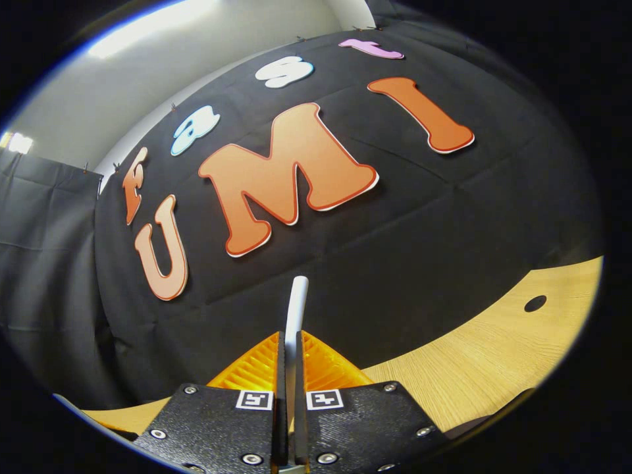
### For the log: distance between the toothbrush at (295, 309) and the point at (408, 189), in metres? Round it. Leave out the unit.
0.34

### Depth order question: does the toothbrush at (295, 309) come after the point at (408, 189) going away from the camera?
no

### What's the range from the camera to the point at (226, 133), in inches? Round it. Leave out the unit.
19

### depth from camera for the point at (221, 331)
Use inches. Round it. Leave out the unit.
17

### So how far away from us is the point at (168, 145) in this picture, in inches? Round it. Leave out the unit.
23

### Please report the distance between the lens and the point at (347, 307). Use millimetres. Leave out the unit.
379

